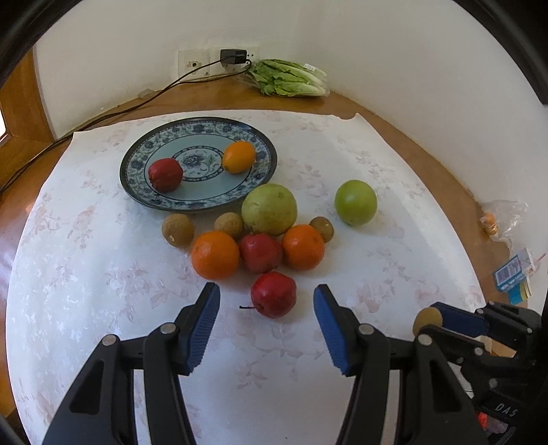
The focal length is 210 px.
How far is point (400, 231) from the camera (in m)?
0.22
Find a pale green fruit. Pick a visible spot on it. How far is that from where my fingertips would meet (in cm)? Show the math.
Where the fingertips would meet: pixel (264, 289), depth ≈ 13.1 cm
Pale green fruit: pixel (269, 209), depth ≈ 15.2 cm
Forward = object depth - fingertip depth = 15.2 - 13.1 = 2.1 cm
Right of the fingertips ≈ 0.4 cm
Down from the fingertips ≈ -5.3 cm
Straight-line distance = √(forward² + right² + down²) = √(2.1² + 0.4² + (-5.3)²) = 5.7 cm
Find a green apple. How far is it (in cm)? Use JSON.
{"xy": [355, 203], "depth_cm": 18.2}
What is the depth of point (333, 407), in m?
0.11
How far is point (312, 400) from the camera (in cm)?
11.2
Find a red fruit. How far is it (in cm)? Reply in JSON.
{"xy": [165, 174], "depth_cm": 16.8}
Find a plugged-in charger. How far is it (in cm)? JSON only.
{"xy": [233, 56], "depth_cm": 36.6}
